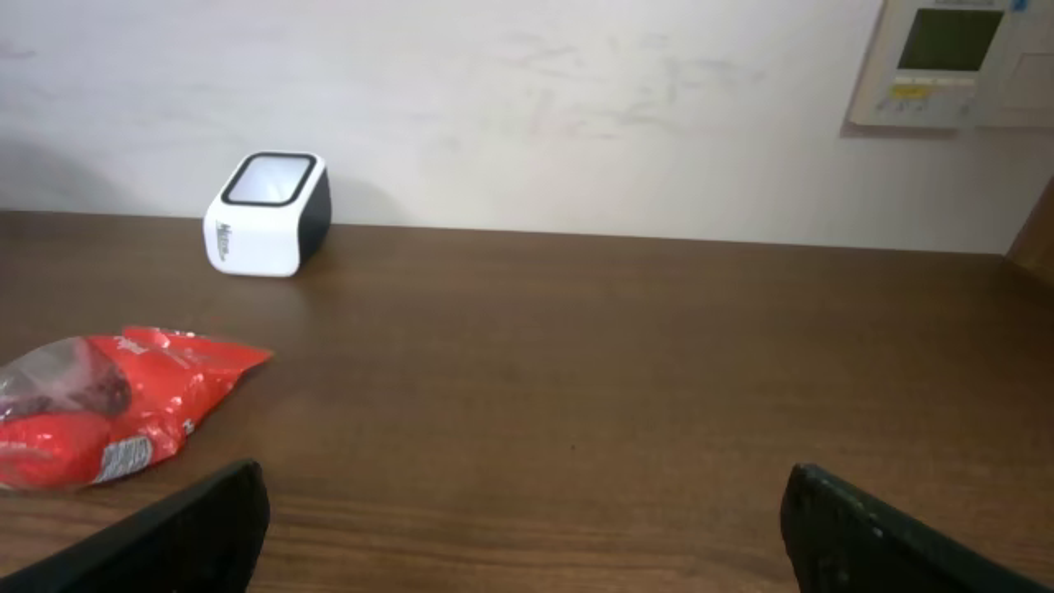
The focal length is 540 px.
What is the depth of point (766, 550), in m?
0.28
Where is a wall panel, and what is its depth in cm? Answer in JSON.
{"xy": [952, 58], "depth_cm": 54.5}
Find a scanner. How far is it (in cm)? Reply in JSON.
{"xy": [267, 214], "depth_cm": 48.9}
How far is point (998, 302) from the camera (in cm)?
52.8
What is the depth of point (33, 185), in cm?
61.9
